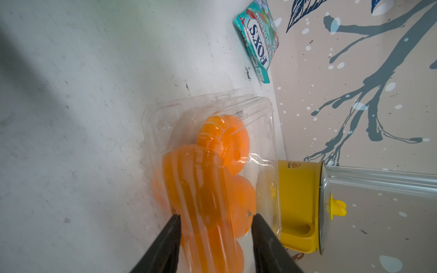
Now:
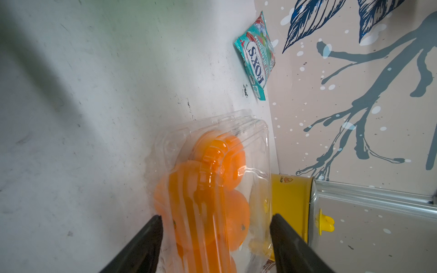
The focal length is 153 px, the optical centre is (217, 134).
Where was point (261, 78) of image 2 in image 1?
[265, 59]
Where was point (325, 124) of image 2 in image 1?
[334, 106]
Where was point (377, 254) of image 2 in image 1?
[393, 237]
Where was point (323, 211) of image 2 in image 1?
[334, 196]
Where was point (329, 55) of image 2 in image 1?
[337, 30]
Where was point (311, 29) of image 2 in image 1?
[316, 2]
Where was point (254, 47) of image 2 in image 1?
[255, 25]
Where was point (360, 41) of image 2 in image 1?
[372, 10]
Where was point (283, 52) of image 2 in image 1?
[287, 31]
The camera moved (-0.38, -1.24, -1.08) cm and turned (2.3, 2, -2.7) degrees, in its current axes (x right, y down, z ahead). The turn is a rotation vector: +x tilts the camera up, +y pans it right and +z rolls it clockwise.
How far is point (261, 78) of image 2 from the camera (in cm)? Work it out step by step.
Same point in image 1: (265, 59)
Lens distortion: small, but non-square pixels can throw off triangulation
Depth by eye ≈ 34.4 cm
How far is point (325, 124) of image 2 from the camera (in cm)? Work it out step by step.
Same point in image 1: (334, 106)
Lens distortion: small
Corrected for the turn = (334, 106) rotated by (-2.3, -2, 2.7) degrees = (326, 118)
Parallax in y = 118 - 124 = -6 px, too small to triangulate
Depth by eye ≈ 45.8 cm
